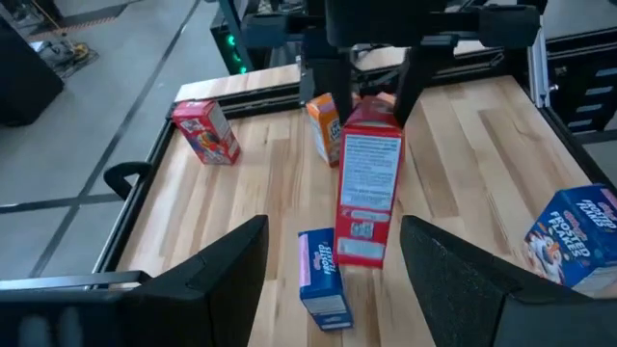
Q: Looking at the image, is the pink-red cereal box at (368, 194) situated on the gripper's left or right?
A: right
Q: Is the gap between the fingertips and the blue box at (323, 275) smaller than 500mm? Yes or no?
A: yes
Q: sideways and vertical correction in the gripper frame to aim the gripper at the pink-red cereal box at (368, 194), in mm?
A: 31 to the right, then 34 down
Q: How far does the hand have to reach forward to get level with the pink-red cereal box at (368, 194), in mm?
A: 111
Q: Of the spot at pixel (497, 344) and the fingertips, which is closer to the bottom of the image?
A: the spot at pixel (497, 344)
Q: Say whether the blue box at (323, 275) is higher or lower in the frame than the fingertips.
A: lower
